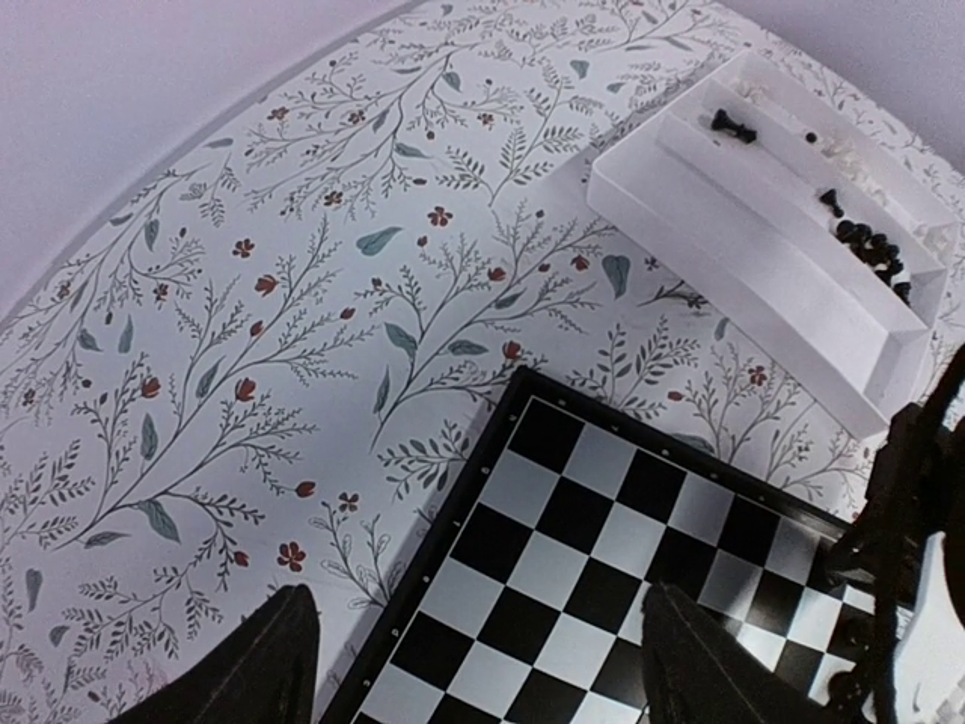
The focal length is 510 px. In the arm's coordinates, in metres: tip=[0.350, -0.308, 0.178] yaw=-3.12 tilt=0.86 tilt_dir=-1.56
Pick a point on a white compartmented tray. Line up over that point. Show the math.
White compartmented tray: pixel (726, 210)
Spot straight below the gripper: (477, 588)
Offset right in the picture ≈ 0.186 m
Offset up in the picture ≈ 0.249 m
Picture right, in the arm's axes = (cos(yaw), sin(yaw)) = (cos(-3.12), sin(-3.12)) = (-1.000, -0.022)
Picture up, in the arm's axes = (-sin(yaw), cos(yaw)) = (0.022, -1.000)
Move = offset right * picture right + offset up * picture up = 0.186 * (-1.000, -0.022) + 0.249 * (0.022, -1.000) = (-0.181, -0.253) m
Target = tip + move = (0.350, -0.308) + (-0.181, -0.253) = (0.169, -0.561) m
Length of the move = sqrt((-0.181)^2 + (-0.253)^2) = 0.311 m
Lined up to begin with (within 0.02 m)? 0.311 >= 0.02, so no
